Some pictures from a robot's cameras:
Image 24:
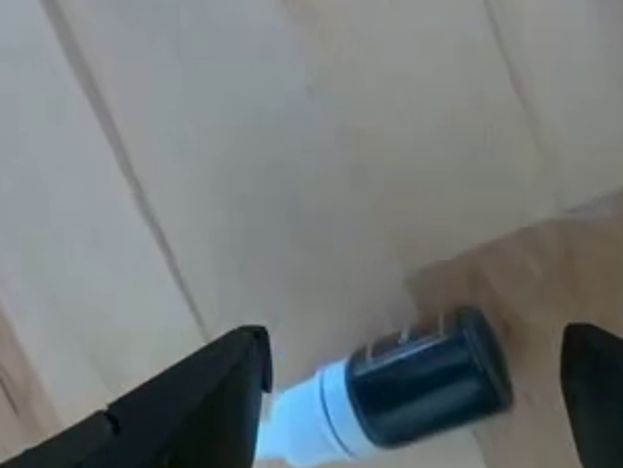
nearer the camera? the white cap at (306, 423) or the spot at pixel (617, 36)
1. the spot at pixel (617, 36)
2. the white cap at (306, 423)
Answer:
1. the spot at pixel (617, 36)
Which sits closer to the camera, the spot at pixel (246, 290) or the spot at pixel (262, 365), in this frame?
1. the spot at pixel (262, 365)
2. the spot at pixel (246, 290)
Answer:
1. the spot at pixel (262, 365)
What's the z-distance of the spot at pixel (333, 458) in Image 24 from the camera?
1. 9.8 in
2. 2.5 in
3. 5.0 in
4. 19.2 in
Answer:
3. 5.0 in
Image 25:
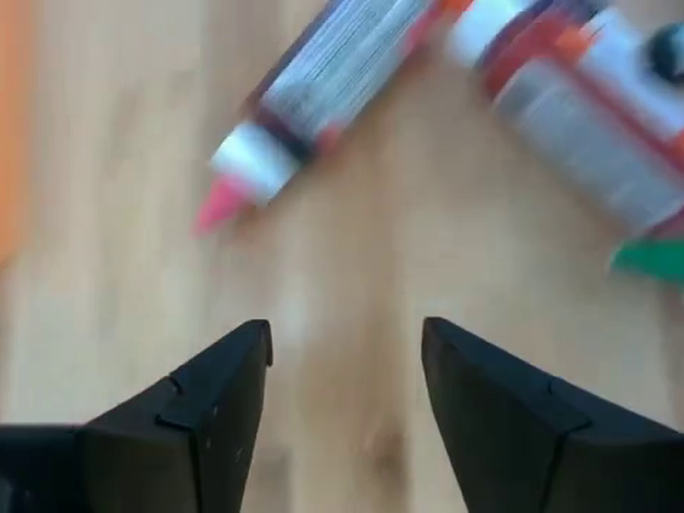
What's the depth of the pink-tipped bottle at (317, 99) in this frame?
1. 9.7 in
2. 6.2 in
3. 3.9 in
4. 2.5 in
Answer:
2. 6.2 in
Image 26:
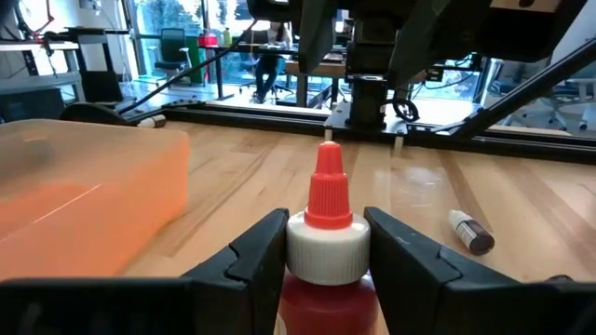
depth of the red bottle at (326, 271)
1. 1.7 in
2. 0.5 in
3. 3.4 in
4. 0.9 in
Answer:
3. 3.4 in
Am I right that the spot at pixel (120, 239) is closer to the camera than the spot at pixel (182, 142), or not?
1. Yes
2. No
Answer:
1. Yes
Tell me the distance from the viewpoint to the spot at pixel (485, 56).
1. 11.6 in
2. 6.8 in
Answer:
2. 6.8 in
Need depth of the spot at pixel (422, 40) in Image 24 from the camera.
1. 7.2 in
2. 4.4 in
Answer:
2. 4.4 in
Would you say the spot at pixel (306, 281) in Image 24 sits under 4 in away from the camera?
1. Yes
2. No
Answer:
2. No
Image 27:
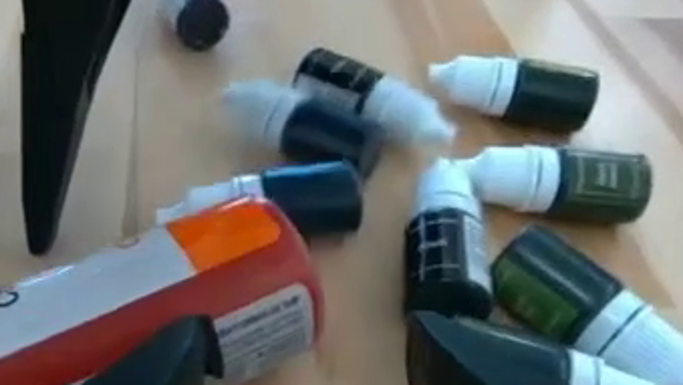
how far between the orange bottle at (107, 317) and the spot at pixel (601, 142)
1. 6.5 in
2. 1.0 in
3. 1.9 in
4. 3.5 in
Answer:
1. 6.5 in
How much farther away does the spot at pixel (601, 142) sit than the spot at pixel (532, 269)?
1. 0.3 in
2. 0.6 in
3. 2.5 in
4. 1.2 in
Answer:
3. 2.5 in
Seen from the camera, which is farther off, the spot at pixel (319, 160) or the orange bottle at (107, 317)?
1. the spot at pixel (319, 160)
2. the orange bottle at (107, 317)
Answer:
1. the spot at pixel (319, 160)
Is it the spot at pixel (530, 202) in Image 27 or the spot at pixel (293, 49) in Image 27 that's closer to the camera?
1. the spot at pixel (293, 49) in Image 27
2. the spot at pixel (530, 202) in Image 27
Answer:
2. the spot at pixel (530, 202) in Image 27
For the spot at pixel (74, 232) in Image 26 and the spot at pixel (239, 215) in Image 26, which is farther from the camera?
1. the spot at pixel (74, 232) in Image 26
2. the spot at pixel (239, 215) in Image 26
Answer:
2. the spot at pixel (239, 215) in Image 26
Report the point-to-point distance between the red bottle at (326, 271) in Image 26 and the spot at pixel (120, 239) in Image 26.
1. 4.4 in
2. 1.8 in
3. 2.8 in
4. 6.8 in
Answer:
4. 6.8 in
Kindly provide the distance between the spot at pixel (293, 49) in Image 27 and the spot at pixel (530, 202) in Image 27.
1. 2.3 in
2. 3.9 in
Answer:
2. 3.9 in
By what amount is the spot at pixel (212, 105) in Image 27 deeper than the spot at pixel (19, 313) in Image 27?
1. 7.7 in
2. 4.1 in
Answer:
2. 4.1 in
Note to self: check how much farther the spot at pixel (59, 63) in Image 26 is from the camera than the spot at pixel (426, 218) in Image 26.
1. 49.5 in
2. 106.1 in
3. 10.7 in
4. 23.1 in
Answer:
2. 106.1 in
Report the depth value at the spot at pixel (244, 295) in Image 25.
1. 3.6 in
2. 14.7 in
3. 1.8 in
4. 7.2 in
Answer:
4. 7.2 in
